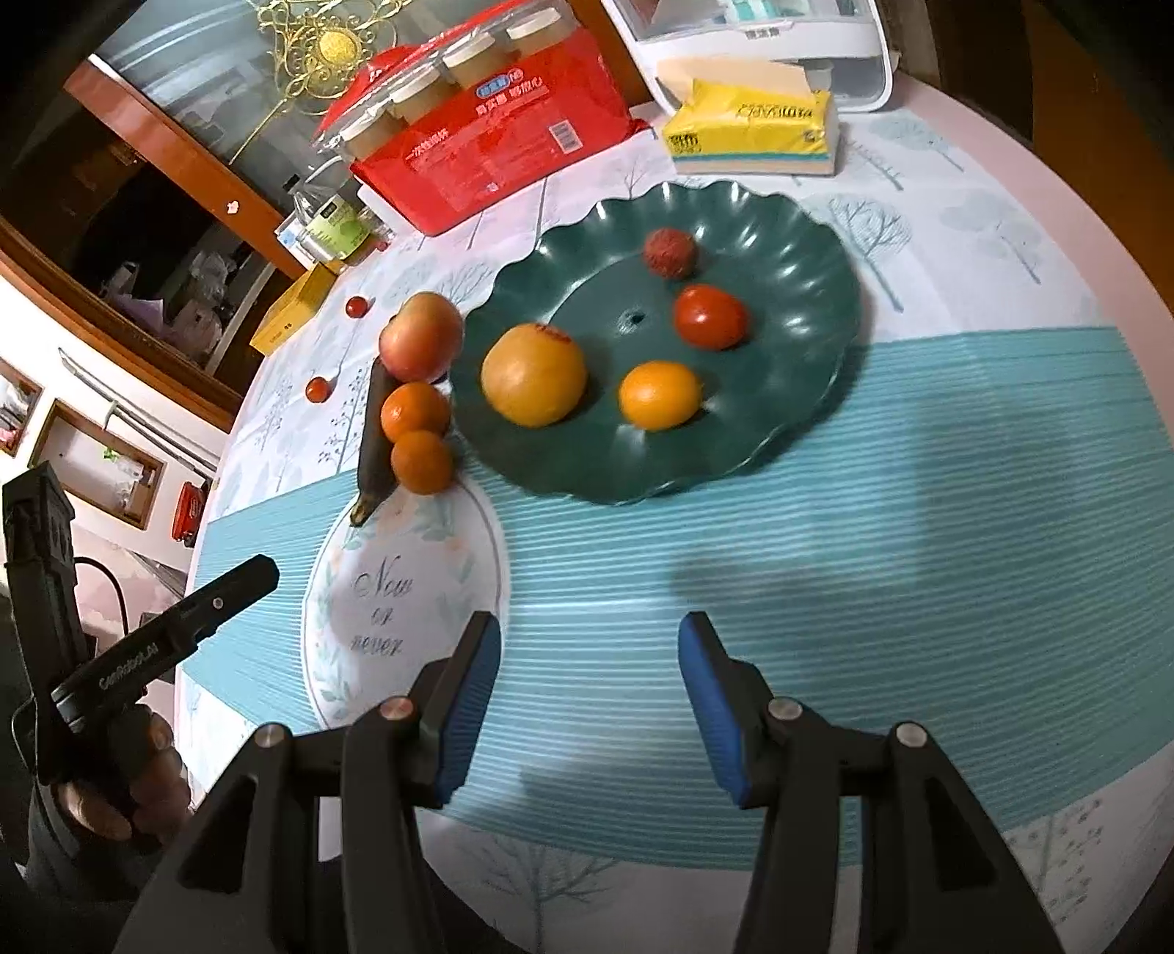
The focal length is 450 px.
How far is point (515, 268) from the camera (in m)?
0.291
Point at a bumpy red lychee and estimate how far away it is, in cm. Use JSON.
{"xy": [670, 253], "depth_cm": 22.0}
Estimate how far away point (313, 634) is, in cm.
28.2
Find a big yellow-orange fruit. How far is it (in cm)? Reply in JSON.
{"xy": [535, 374], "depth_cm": 20.8}
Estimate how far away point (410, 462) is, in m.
0.244
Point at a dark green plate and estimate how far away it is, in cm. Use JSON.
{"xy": [799, 243], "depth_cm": 20.1}
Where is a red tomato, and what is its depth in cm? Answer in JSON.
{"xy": [709, 315], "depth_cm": 19.3}
